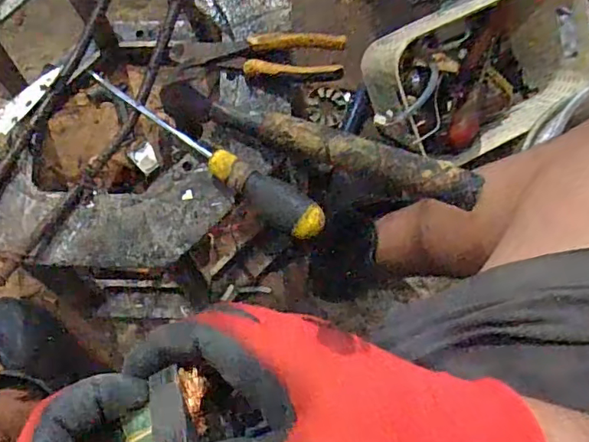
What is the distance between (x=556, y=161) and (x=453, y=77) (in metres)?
0.36

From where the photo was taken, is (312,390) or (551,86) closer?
(312,390)

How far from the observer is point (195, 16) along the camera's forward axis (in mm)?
536

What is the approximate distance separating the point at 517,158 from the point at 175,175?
325mm

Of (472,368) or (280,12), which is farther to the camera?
(280,12)

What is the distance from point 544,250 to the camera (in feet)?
1.46

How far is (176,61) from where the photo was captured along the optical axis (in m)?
0.53

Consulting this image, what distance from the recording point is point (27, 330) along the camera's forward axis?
2.411 feet

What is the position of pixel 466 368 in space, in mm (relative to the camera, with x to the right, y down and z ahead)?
(121, 106, 411)

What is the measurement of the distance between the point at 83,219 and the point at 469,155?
54.4 cm

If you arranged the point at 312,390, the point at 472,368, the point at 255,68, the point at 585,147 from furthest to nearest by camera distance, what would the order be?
the point at 255,68 > the point at 585,147 > the point at 472,368 > the point at 312,390

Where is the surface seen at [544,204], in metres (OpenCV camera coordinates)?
(0.192, -0.014, 0.451)

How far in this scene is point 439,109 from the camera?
76.7 centimetres

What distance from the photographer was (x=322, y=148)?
47.7 centimetres

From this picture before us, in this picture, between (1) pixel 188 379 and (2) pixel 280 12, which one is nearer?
(1) pixel 188 379

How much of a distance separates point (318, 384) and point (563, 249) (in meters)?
0.29

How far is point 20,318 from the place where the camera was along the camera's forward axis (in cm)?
73.4

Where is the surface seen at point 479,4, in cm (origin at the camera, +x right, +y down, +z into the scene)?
(24.5, -29.6, 75.7)

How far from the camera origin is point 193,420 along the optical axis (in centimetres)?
23.6

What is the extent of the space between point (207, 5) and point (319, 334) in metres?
0.42

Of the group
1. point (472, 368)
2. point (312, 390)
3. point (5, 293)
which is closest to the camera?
point (312, 390)

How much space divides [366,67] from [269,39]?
34.0 centimetres

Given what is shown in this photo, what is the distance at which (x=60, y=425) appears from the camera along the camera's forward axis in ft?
0.73
